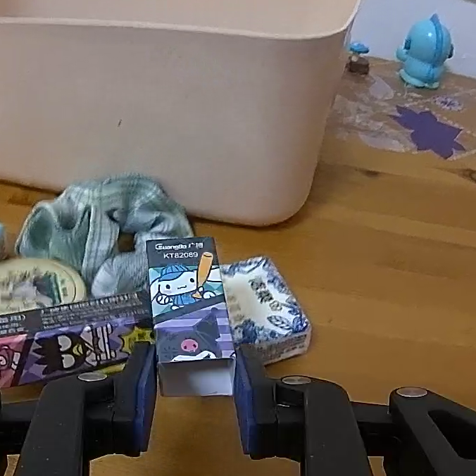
Q: Turn the image upside down: which of the blue figurine or the blue-white pack would now appear higher?
A: The blue-white pack.
Q: After a pan to centre the blue figurine that goes twice as far as needed, on which side of centre does the blue figurine end up, right or left?
A: Left.
Q: Suppose someone pokes the blue figurine so it slides left in the picture; does it go toward the centre or away from the centre of the frame?
A: Toward the centre.
Q: In a depth visualization where nearer surfaces are drawn brighter, which would appear brighter, the blue figurine or the blue-white pack?
A: The blue-white pack.
Q: A graduated filter darkens the photo progressively toward its bottom edge. Which of the blue-white pack or the blue figurine gets darkened more?
A: The blue-white pack.
Q: Suppose a cable pulls the blue figurine and the blue-white pack toward the lens at the same speed. Does the blue figurine arrive first?
A: No.
